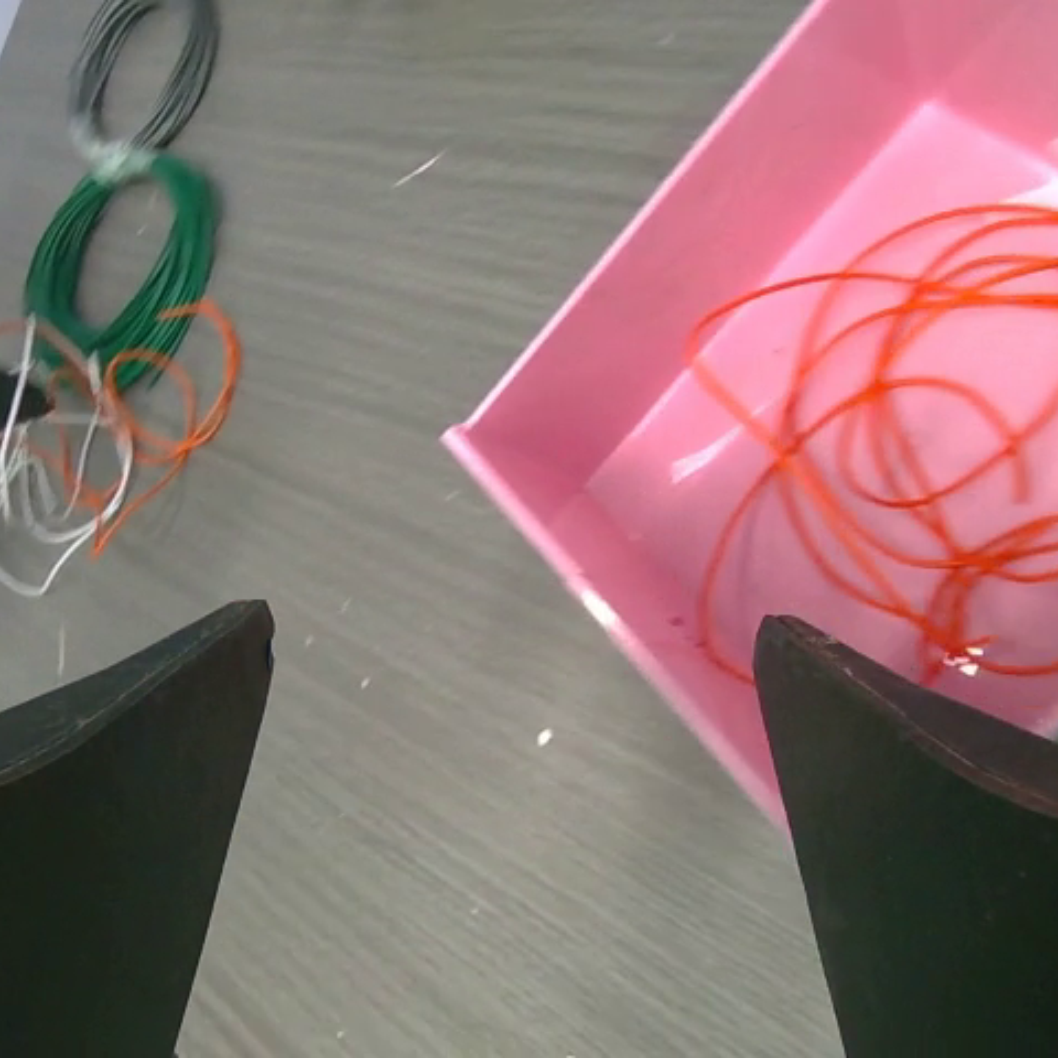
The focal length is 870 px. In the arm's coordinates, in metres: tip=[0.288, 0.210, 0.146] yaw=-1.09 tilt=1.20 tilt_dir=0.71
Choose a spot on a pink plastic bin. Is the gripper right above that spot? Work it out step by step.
Pink plastic bin: pixel (898, 111)
Spot straight below the gripper: (637, 662)
Error right in the picture ~ 0.065 m
Error up in the picture ~ 0.163 m
Picture right, in the arm's axes = (cos(yaw), sin(yaw)) = (cos(-1.09), sin(-1.09)) = (0.462, -0.887)
Picture up, in the arm's axes = (-sin(yaw), cos(yaw)) = (0.887, 0.462)
Move = error right * picture right + error up * picture up = 0.065 * (0.462, -0.887) + 0.163 * (0.887, 0.462) = (0.175, 0.018) m
Target = tip + move = (0.288, 0.210) + (0.175, 0.018) = (0.463, 0.228) m
Length of the move = sqrt(0.175**2 + 0.018**2) = 0.176 m
Lined up (within 0.02 m)? 0.176 >= 0.02, so no
